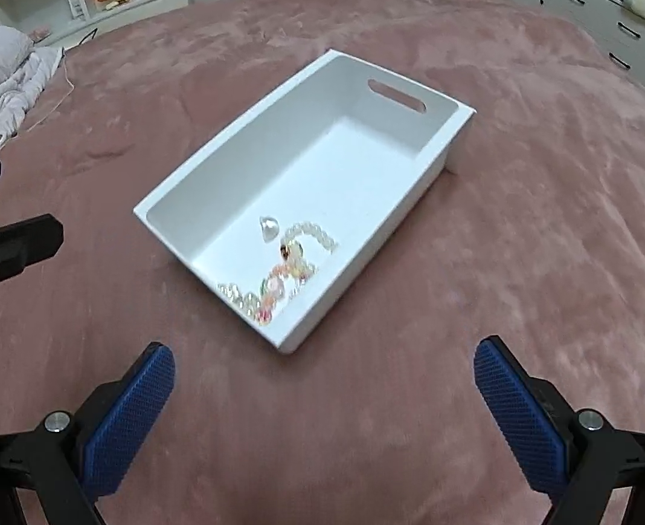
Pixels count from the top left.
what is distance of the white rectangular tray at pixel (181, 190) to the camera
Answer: About 31.9 centimeters.
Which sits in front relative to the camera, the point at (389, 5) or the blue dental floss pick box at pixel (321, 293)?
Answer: I can't find the blue dental floss pick box in this picture.
